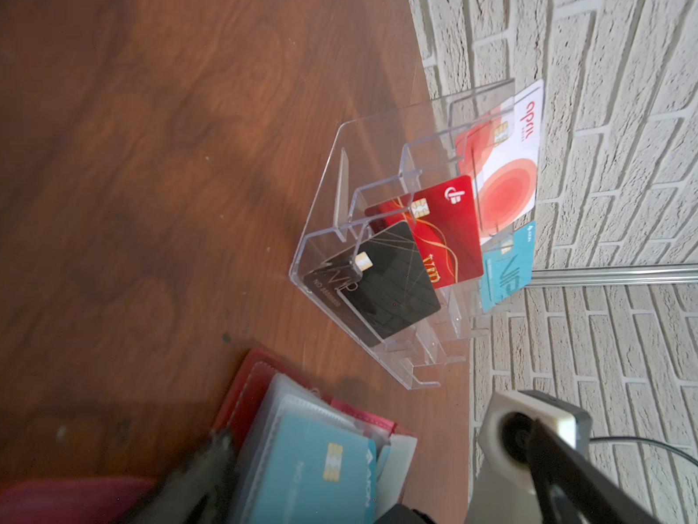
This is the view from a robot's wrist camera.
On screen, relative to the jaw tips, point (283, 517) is lower.
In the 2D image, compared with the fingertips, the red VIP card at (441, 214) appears higher.
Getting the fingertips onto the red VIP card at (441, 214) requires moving 3.3 centimeters to the right, 4.2 centimeters up and 9.1 centimeters forward.
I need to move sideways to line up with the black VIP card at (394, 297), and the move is 0.9 centimeters to the right.
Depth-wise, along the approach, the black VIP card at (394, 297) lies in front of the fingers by 8.4 centimeters.
